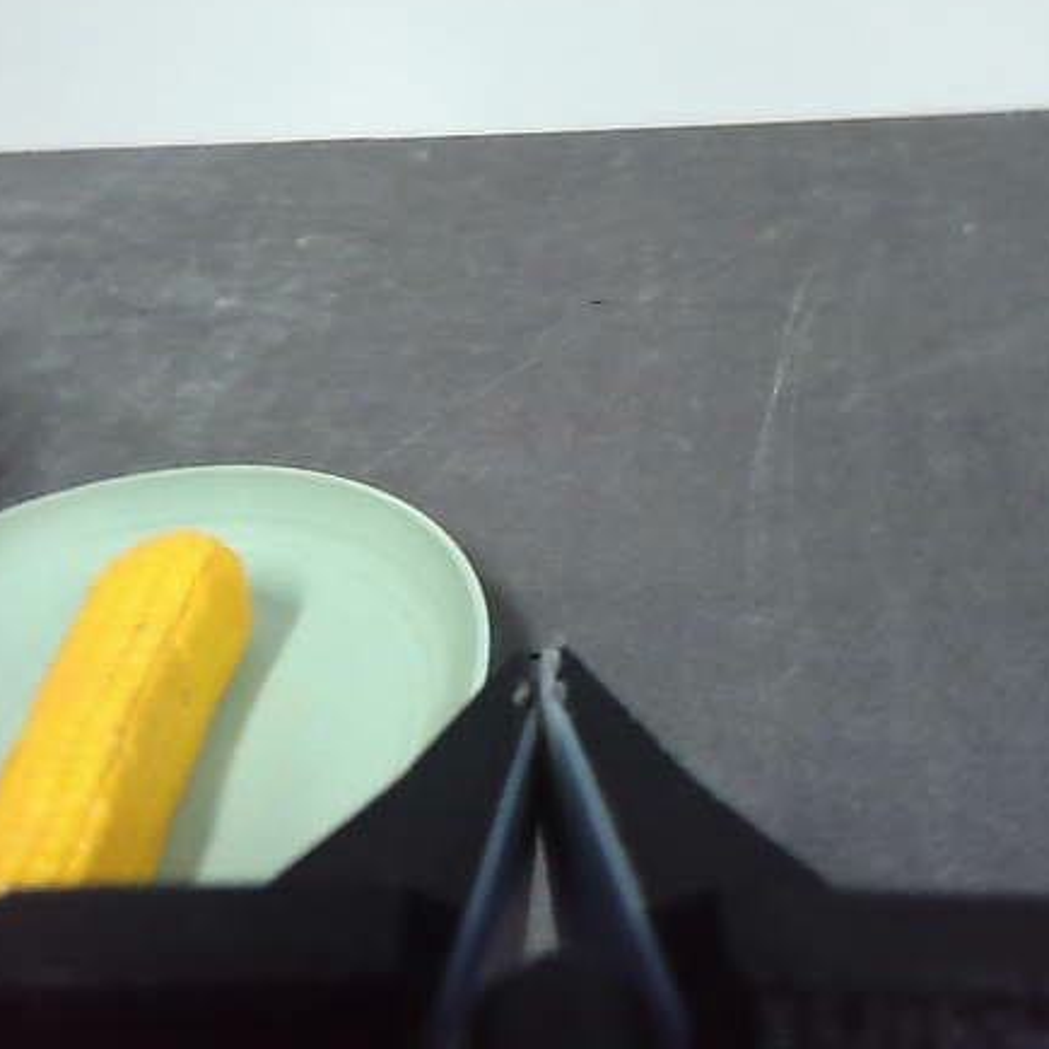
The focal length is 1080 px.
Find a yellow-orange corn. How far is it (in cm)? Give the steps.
Location: (116, 715)
Endpoints: (35, 697), (194, 766)
Apparent size = sqrt((194 - 35)^2 + (766 - 697)^2) = 173 px
Actual size: about 4.2 cm
Depth = focal length * actual size / apparent size = 1080 * 4.2 / 173 = 26.2 cm
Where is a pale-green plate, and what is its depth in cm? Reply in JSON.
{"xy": [367, 592], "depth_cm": 33.5}
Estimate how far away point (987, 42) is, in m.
0.705
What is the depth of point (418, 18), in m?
0.730
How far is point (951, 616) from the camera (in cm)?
31.8
